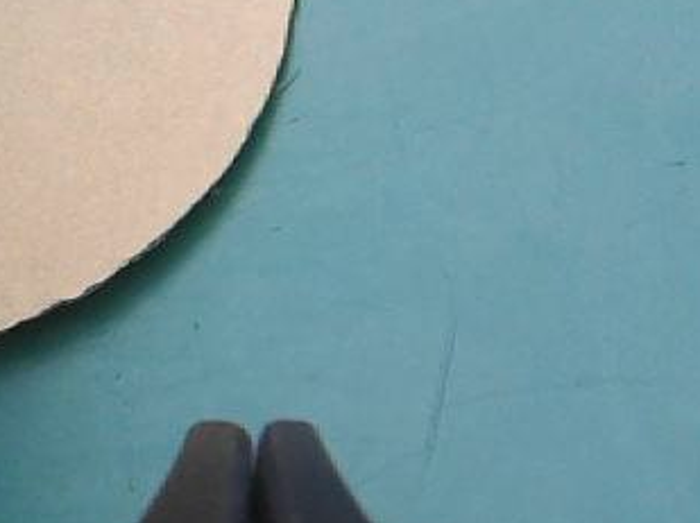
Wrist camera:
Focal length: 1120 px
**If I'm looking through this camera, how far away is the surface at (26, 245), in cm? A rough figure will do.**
24 cm.

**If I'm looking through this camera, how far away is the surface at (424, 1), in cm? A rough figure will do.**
27 cm.

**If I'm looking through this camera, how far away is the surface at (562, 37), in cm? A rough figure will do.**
26 cm.

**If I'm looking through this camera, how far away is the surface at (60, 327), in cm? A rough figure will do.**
24 cm.

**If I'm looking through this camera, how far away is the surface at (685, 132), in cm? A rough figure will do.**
26 cm.

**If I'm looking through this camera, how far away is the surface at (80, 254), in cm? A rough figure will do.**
24 cm.

